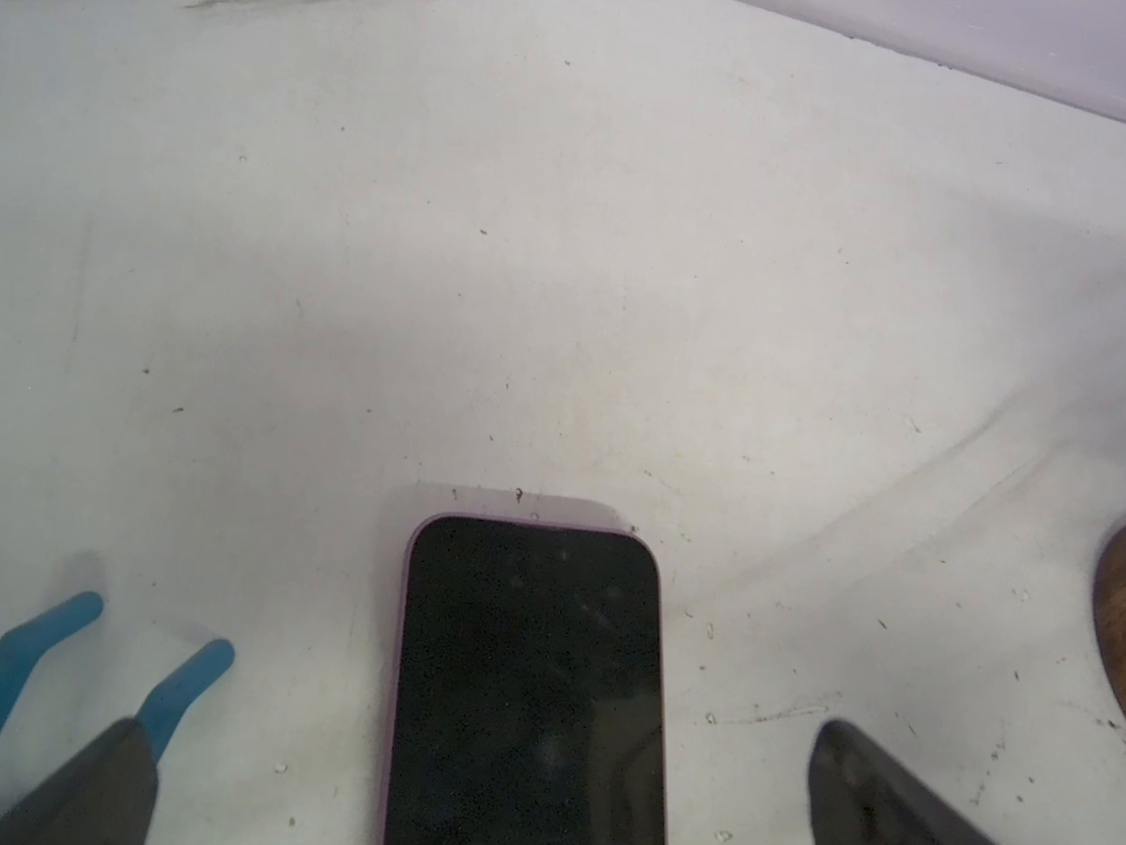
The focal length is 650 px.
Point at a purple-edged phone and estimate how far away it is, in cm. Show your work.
Position in the image: (530, 781)
Edges: (392, 746), (662, 746)
Span in pixels = 662 − 392 = 270 px
Physical span ≈ 6.9 cm
Depth = focal length × physical span / span in pixels = 650 × 6.9 / 270 = 16.6 cm
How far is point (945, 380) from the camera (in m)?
0.244
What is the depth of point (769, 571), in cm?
20.2
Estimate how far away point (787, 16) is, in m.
0.293
